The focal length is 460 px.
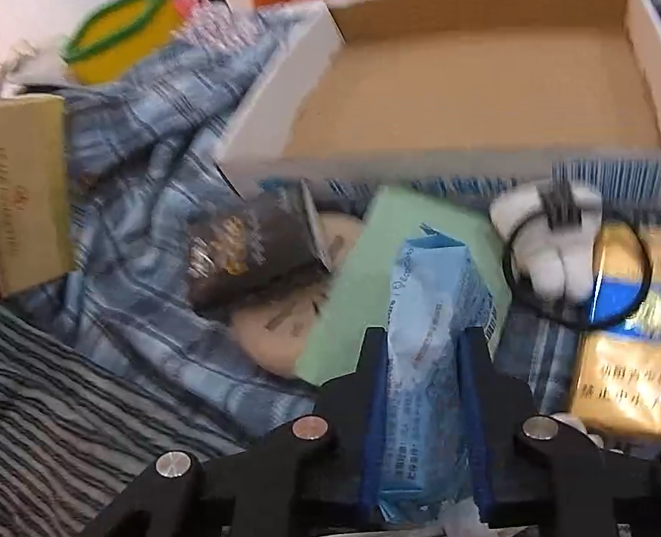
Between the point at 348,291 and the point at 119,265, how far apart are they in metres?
0.163

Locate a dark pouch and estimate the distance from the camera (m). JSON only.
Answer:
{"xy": [246, 250], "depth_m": 0.196}

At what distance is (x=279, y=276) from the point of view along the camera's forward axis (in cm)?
18.8

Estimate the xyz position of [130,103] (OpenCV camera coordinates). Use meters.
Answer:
(-0.171, -0.128, 0.334)

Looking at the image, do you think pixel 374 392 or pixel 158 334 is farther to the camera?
pixel 158 334

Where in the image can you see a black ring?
[550, 242]

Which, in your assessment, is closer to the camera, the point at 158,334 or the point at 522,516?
the point at 522,516

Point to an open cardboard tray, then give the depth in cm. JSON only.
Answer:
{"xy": [468, 95], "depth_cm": 25.7}

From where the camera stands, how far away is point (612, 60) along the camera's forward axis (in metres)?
0.229

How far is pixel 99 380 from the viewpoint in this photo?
199mm

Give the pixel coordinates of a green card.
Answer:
[380,272]

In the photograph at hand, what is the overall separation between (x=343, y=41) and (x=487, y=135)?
0.176 metres

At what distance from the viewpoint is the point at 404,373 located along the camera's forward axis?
0.331ft

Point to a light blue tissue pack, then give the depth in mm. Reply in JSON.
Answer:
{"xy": [431, 353], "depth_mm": 102}

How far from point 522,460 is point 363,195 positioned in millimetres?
165

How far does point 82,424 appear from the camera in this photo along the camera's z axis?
0.179 m

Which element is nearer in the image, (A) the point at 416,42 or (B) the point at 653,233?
(B) the point at 653,233

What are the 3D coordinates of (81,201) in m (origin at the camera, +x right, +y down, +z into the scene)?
(-0.204, -0.047, 0.326)

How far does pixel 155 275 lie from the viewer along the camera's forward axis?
0.891 ft

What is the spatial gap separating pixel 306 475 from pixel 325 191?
171 mm

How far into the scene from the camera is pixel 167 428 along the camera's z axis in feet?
0.542

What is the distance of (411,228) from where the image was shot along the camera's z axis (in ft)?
0.621
